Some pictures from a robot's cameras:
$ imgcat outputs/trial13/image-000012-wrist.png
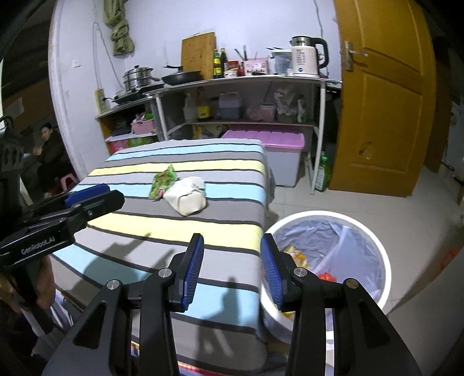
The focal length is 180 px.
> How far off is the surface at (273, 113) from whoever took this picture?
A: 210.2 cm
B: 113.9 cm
B
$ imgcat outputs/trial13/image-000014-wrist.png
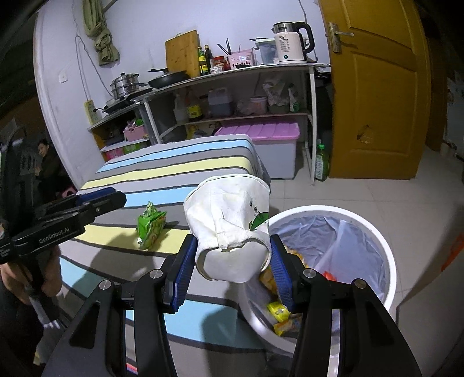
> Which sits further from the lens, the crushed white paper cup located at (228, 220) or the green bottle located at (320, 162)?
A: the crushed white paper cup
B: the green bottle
B
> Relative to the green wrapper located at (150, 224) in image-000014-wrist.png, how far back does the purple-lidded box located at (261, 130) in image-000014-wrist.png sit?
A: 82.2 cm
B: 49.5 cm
A
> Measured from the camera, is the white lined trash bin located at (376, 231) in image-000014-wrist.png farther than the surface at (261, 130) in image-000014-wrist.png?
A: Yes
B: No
B
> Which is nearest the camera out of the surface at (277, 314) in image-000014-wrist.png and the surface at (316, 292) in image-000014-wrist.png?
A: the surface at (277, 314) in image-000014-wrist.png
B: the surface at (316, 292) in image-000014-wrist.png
B
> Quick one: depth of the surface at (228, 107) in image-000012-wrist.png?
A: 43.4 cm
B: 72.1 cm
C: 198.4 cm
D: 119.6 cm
D
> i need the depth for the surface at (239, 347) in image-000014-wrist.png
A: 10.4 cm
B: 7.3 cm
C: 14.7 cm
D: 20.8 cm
C
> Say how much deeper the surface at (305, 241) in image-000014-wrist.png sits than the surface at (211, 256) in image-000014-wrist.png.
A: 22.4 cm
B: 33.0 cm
A
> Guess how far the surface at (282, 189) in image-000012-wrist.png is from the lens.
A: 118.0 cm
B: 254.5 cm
A
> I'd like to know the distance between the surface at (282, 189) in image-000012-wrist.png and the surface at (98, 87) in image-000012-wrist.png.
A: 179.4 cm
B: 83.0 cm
A
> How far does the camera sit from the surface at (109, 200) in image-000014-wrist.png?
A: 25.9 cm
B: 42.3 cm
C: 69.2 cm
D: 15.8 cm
D
